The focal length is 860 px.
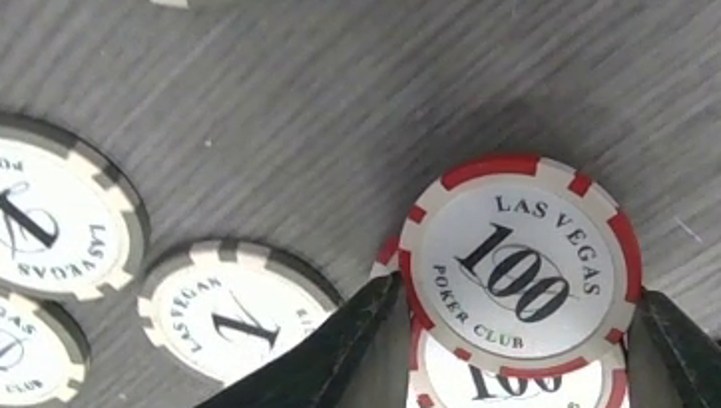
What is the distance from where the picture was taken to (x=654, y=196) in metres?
0.139

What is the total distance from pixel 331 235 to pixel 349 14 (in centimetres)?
4.4

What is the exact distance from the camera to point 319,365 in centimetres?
10.5

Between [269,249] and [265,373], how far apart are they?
58 mm

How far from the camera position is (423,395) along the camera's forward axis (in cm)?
16.0

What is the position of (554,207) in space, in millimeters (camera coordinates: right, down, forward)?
(30, 1, 131)

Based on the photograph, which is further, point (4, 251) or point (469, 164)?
point (4, 251)

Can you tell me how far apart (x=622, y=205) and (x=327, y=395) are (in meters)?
0.069

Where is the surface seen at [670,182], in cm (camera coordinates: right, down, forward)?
(5.1, -0.4, 13.6)

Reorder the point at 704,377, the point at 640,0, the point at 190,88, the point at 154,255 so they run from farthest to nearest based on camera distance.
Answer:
the point at 154,255 > the point at 190,88 > the point at 640,0 > the point at 704,377

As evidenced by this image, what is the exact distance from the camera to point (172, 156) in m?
0.152

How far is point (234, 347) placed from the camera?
0.177 m

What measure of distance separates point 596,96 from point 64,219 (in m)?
0.094

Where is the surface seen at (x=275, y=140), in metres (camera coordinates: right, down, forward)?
(-0.013, -0.010, 0.146)

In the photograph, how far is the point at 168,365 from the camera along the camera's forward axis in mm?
188

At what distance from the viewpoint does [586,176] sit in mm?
130

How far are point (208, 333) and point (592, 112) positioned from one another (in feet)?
0.286

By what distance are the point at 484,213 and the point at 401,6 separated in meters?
0.034

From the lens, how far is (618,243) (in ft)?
0.428

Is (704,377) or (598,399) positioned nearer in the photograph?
(704,377)

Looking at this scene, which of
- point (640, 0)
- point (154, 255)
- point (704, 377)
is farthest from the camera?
point (154, 255)

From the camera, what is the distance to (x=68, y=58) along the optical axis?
0.472 ft

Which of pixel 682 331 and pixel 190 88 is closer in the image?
pixel 682 331
